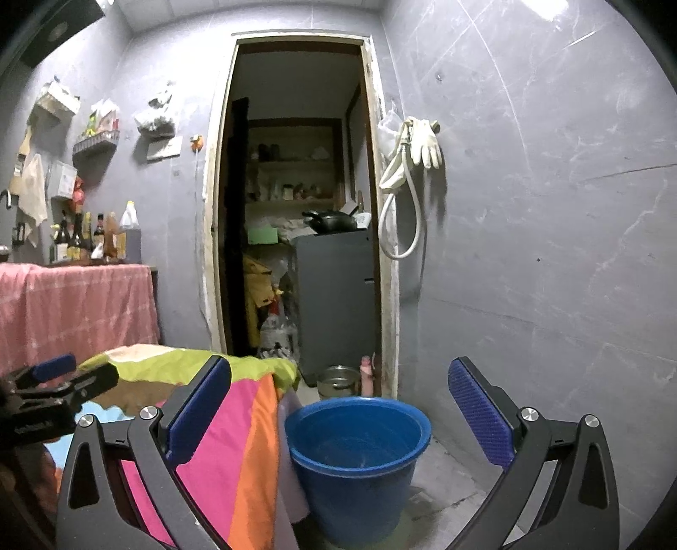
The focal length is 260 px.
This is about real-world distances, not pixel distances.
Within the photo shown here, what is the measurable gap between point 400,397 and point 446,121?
1.138m

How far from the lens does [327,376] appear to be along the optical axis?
1.303 metres

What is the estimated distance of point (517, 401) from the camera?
1.572ft

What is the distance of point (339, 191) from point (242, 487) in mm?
2243

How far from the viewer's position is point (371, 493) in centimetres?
29.8

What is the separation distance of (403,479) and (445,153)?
0.900 metres

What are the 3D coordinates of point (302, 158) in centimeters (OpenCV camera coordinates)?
(-30.0, -111.8, 216.0)

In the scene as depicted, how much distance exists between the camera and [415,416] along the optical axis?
444 millimetres

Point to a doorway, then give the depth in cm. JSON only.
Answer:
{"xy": [296, 203], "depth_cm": 219.6}

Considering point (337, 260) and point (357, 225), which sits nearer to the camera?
point (337, 260)

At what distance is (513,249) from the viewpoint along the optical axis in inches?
20.29

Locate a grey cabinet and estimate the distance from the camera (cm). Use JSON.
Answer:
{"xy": [334, 305], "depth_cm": 137.4}

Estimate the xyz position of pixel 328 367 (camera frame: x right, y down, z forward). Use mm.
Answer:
(-42, 464, 1361)

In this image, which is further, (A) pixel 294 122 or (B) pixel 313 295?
(A) pixel 294 122

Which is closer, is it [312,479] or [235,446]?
[235,446]

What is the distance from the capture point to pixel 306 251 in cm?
132.0

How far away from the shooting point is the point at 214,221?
920mm

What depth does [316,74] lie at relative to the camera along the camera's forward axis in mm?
1434

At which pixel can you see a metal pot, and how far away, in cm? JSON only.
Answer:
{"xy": [338, 381], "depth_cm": 124.5}

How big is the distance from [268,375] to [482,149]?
0.752m
